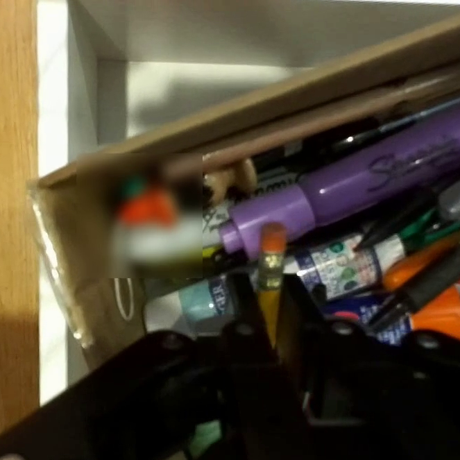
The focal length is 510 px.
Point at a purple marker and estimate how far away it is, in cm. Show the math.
Location: (419, 155)
Endpoints: (408, 128), (431, 180)
Span in pixels = √((431 - 408)² + (180 - 128)²) = 57 px
Real span ≈ 1.7 cm
Distance = focal length × real span / span in pixels = 510 × 1.7 / 57 = 15.2 cm
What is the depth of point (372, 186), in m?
0.153
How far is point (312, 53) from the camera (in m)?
0.295
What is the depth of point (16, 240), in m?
0.668
